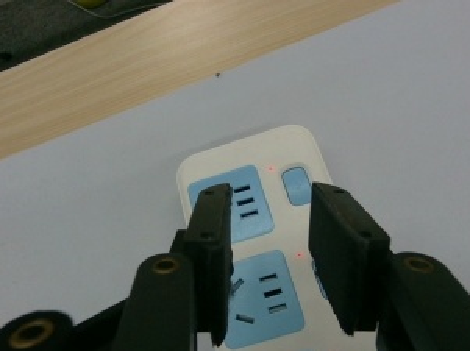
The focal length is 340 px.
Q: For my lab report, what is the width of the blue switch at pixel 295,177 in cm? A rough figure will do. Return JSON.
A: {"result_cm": 1}
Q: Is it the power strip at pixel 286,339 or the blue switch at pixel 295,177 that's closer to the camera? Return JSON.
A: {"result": "power strip"}
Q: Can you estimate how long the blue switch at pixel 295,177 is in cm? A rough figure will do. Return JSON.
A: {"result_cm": 2}
